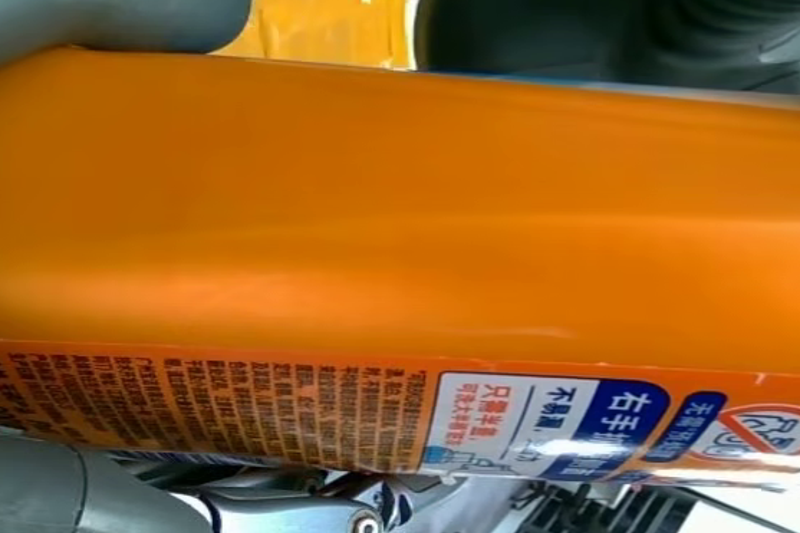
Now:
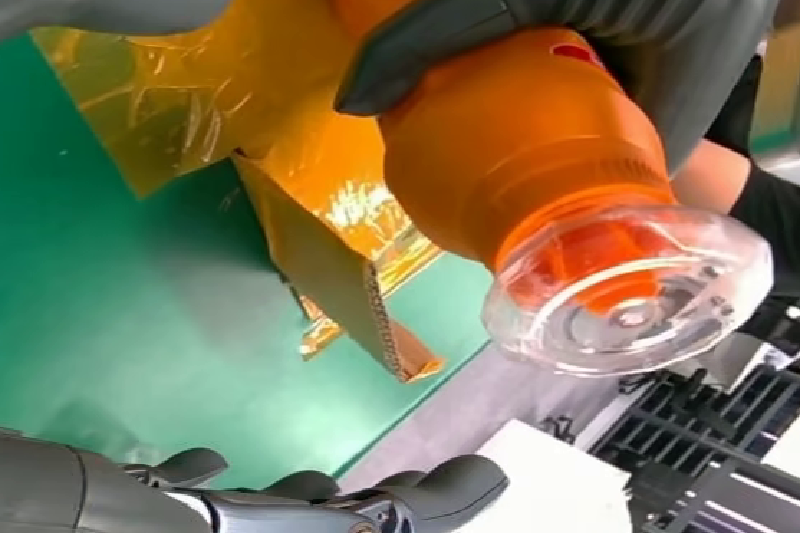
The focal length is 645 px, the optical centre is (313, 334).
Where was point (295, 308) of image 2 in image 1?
hidden
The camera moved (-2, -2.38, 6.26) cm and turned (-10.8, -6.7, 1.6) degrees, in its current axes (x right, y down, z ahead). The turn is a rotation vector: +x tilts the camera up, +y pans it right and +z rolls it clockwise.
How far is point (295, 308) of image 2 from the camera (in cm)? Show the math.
Same point in image 1: hidden, so can't triangulate
Estimated depth ≈ 34.9 cm
